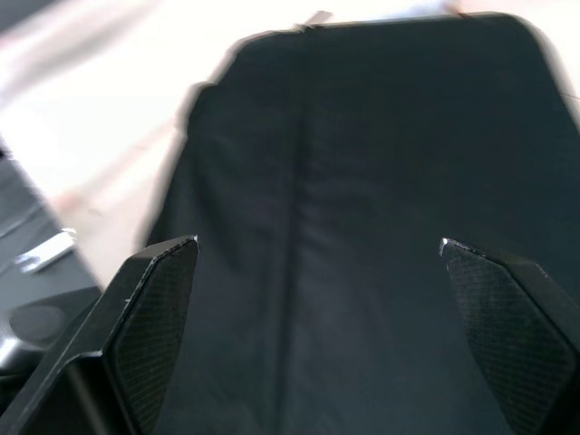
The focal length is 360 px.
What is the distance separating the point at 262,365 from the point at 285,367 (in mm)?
14

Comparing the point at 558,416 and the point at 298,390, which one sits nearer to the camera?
the point at 558,416

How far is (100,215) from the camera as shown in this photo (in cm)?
32.1

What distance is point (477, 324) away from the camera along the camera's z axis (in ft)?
0.28

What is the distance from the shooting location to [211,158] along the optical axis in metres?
0.31

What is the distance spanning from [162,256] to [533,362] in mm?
77

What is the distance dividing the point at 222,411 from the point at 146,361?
0.519 ft

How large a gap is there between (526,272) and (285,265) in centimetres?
17.5

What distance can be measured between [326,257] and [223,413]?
11.0cm

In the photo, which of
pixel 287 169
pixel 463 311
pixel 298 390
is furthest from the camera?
pixel 287 169

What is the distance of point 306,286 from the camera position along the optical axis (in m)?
0.23

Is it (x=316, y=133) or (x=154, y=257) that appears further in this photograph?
(x=316, y=133)

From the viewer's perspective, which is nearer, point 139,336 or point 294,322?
point 139,336

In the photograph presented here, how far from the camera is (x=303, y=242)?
0.804 feet

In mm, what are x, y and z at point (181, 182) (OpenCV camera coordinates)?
(-94, -30, 311)

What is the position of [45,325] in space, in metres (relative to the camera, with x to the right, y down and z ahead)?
(-0.248, 0.111, 0.359)

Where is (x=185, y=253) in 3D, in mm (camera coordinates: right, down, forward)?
(-27, 10, 93)

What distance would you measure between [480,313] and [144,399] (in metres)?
0.07

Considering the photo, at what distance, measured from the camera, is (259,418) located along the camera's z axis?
0.20 m

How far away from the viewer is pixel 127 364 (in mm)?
61

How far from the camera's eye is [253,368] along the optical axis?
0.21m

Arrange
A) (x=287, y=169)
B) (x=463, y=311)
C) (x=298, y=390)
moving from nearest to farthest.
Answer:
1. (x=463, y=311)
2. (x=298, y=390)
3. (x=287, y=169)

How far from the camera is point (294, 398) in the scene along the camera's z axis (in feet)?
0.65
